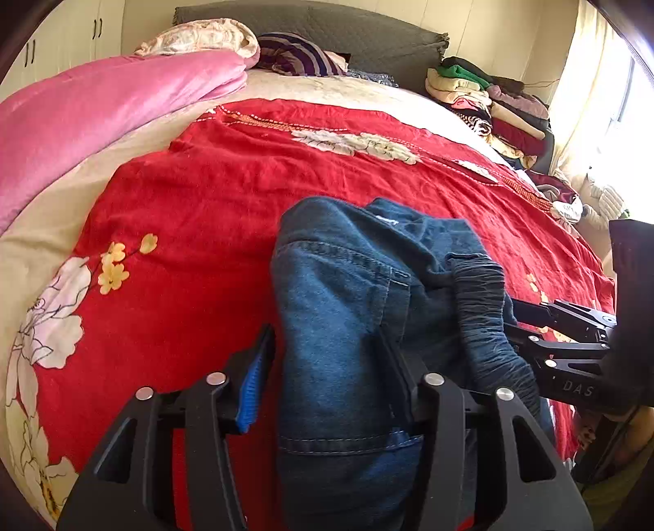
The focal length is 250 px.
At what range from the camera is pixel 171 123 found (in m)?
0.378

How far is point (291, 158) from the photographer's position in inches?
9.76

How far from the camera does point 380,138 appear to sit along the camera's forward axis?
0.391 meters

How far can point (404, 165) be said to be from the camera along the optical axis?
320mm

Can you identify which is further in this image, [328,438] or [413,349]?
[413,349]

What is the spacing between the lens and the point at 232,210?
0.632 feet

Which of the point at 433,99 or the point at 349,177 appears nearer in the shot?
the point at 349,177

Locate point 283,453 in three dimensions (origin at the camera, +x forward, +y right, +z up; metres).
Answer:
(0.071, -0.015, -0.065)

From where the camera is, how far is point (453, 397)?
0.061m

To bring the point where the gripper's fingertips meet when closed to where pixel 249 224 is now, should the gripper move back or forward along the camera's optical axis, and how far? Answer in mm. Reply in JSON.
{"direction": "forward", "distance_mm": 57}

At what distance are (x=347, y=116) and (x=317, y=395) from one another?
51.4 cm

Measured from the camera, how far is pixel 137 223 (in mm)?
165

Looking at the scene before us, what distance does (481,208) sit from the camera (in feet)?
0.986

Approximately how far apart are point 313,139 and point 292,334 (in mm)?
313

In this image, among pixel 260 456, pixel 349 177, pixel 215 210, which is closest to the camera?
pixel 260 456

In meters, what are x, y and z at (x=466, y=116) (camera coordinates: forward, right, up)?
(1.169, 0.881, 0.946)

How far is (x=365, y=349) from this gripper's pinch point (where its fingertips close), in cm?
3.5

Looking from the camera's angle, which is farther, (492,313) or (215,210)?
(215,210)

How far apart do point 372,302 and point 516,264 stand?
0.784 ft

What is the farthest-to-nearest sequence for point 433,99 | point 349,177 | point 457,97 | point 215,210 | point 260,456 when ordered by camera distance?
point 433,99 > point 457,97 > point 349,177 > point 215,210 > point 260,456

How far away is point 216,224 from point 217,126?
223 mm

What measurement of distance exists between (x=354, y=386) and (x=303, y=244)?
0.239 ft

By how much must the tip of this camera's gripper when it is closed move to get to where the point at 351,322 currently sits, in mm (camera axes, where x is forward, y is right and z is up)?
(-23, 12, 11)

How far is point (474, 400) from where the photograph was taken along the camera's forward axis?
0.065 m

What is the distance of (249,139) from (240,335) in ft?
0.834

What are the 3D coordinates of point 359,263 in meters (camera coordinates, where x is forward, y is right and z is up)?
(0.126, 0.017, 0.003)

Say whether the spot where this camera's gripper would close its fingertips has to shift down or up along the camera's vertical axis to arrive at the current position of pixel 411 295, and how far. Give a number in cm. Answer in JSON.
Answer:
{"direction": "up", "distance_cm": 2.1}
